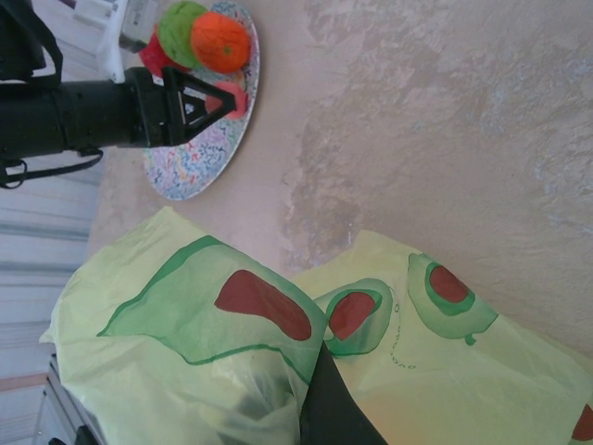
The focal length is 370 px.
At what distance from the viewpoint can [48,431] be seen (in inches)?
26.87

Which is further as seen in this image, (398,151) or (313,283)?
(313,283)

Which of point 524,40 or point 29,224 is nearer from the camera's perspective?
point 524,40

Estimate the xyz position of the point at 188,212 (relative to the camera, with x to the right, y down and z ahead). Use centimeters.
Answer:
(-13.2, -0.9, 45.7)

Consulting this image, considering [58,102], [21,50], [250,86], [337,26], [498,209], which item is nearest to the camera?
[498,209]

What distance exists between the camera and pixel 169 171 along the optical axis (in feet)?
1.605

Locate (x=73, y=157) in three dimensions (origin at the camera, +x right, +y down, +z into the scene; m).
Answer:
(-0.412, -0.118, 0.676)

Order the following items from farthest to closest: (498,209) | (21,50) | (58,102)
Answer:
(58,102) → (21,50) → (498,209)

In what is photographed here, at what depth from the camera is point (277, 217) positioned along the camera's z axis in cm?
35.1

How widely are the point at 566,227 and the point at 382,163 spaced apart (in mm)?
126

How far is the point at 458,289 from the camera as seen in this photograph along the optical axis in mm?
218

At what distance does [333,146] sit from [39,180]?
593 millimetres

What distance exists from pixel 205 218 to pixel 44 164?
0.417 metres

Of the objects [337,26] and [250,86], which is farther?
[250,86]

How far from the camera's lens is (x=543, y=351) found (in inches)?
7.49

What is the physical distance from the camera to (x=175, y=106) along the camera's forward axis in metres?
0.318

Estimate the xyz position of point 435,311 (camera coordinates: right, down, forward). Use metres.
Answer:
(0.082, 0.053, 0.212)

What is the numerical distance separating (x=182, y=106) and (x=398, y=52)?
18.9cm

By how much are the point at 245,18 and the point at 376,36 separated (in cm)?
18.2

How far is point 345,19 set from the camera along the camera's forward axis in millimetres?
327

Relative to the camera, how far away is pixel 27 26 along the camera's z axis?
242 mm

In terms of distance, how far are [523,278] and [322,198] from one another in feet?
0.527

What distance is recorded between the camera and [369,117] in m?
0.296
